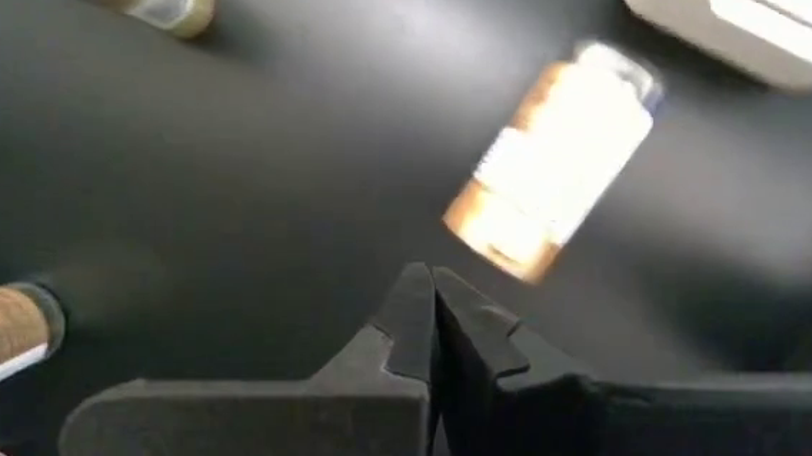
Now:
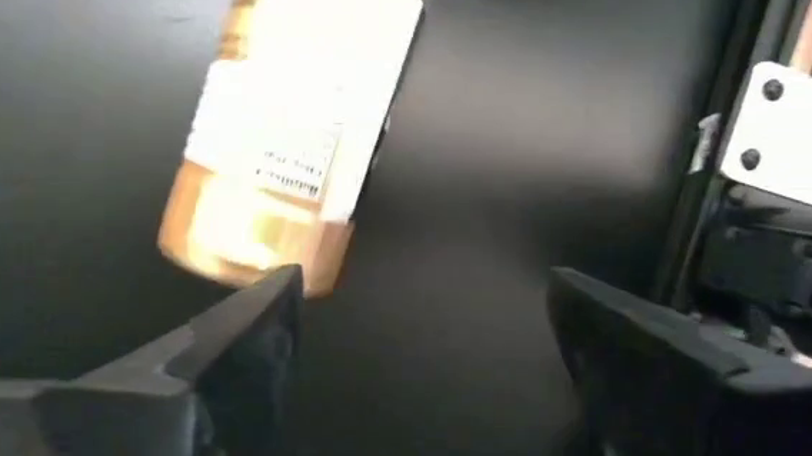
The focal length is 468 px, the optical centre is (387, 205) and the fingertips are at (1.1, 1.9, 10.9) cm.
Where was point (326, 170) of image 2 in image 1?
[562, 213]
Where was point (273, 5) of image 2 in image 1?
[557, 109]
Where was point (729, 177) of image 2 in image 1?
out of view
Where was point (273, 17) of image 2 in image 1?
[555, 115]
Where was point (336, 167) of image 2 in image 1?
[565, 212]
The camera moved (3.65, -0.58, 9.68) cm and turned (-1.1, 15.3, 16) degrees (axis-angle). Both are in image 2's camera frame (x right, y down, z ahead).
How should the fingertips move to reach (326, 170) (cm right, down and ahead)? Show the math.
In image 1: (562, 213)
Lens distortion: small
Corrected for the turn = (562, 213) rotated by (1.1, -15.3, -16) degrees = (426, 175)
Parallax in x = 426 - 326 = 100 px
Pixels from centre = 426 - 387 = 39 px
Depth = (focal length * move right - pixels from centre * move ahead) / parallax = (468 * 3.65 - 39 * 9.68) / 100 = (1708.2 - 377.52) / 100 = 1330.68 / 100 = 13.3 cm
Right of the camera = (x - centre x) * depth / focal length = (326 - 387) * 13.3 / 468 = -1.7 cm
Down from the camera = (y - centre y) * depth / focal length = (170 - 205) * 13.3 / 468 = -1.0 cm
From the fingertips = (right, down, depth) - fingertips = (-1.7, -1.0, 13.3) - (1.1, 1.9, 10.9) = (-2.8, -2.9, 2.4) cm
Would the fingertips close on that exact spot? no
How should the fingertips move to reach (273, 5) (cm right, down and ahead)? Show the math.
In image 1: (557, 109)
Lens distortion: small
Corrected for the turn = (557, 109) rotated by (1.1, -15.3, -16) degrees = (395, 80)
Parallax in x = 395 - 273 = 122 px
Pixels from centre = 395 - 387 = 8 px
Depth = (focal length * move right - pixels from centre * move ahead) / parallax = (468 * 3.65 - 8 * 9.68) / 122 = (1708.2 - 77.44) / 122 = 1630.76 / 122 = 13.4 cm
Right of the camera = (x - centre x) * depth / focal length = (273 - 387) * 13.4 / 468 = -3.3 cm
Down from the camera = (y - centre y) * depth / focal length = (5 - 205) * 13.4 / 468 = -5.7 cm
From the fingertips = (right, down, depth) - fingertips = (-3.3, -5.7, 13.4) - (1.1, 1.9, 10.9) = (-4.4, -7.6, 2.5) cm
Would the fingertips close on that exact spot? no
